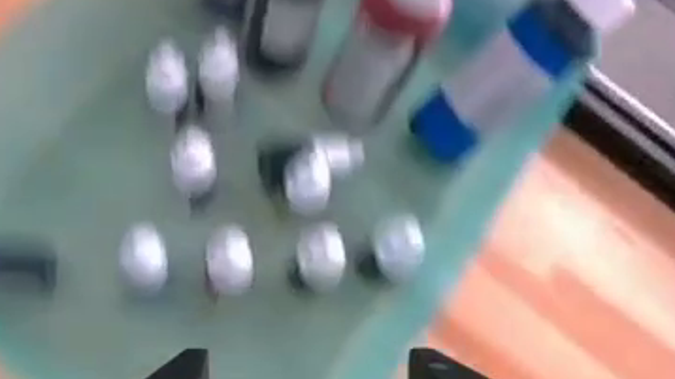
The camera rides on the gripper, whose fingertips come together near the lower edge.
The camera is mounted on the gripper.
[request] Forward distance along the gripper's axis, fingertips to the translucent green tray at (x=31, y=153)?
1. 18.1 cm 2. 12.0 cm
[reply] 1. 18.1 cm
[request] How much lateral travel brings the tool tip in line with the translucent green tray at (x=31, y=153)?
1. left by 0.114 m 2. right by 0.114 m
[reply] 1. left by 0.114 m
